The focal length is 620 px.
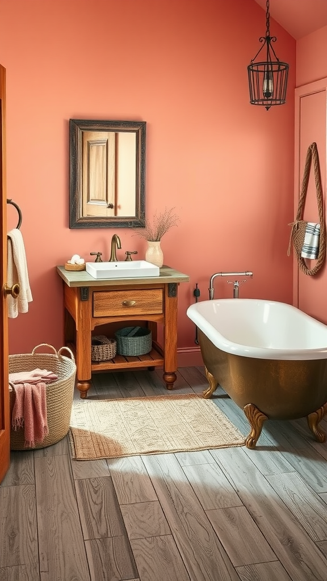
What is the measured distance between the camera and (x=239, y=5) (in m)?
4.50

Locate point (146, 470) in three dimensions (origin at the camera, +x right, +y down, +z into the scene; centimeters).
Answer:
(-8, 87, 298)

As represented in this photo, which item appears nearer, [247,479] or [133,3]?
[247,479]

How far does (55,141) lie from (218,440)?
2314 mm

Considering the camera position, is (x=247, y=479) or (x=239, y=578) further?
(x=247, y=479)

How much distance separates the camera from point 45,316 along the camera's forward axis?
14.5ft

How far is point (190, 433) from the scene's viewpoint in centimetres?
343

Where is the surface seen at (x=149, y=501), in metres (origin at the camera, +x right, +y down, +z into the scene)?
(-0.06, 0.91, 2.68)

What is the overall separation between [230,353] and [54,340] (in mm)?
1730

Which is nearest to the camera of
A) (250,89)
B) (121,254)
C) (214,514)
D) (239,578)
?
(239,578)

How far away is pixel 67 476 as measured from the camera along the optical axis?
9.55 feet

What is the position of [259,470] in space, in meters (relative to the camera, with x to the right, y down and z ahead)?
(0.46, 0.86, 2.97)

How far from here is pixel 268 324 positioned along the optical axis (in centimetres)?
429

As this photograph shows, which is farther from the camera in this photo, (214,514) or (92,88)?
(92,88)

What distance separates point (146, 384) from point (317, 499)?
1.85 meters

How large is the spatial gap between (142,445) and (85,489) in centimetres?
54

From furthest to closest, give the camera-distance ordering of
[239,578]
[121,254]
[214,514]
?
[121,254] → [214,514] → [239,578]

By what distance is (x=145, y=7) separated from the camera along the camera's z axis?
14.3 feet

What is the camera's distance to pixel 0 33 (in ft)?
13.4

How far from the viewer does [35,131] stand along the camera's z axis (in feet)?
13.9

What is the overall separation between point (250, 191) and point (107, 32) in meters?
1.53

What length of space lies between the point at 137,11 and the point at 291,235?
1.94 metres

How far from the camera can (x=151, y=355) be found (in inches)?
171
